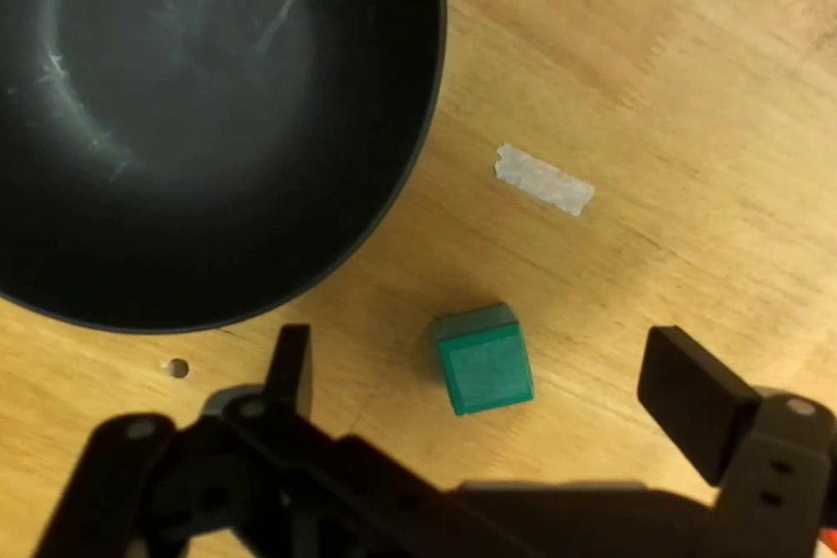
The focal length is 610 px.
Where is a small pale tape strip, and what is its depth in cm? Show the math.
Location: (545, 180)
Edge pixels: (498, 158), (587, 203)
Size in pixels = sqrt((587 - 498)^2 + (203 - 158)^2) = 100 px
True size: about 4.0 cm
Distance from the camera = focal length * true size / size in pixels = 610 * 4.0 / 100 = 24.4 cm
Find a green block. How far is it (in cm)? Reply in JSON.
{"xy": [488, 367], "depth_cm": 23.1}
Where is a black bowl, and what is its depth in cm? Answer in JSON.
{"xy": [301, 242], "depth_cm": 21.2}
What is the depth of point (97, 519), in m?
0.09
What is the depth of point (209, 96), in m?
0.23
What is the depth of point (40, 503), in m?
0.29
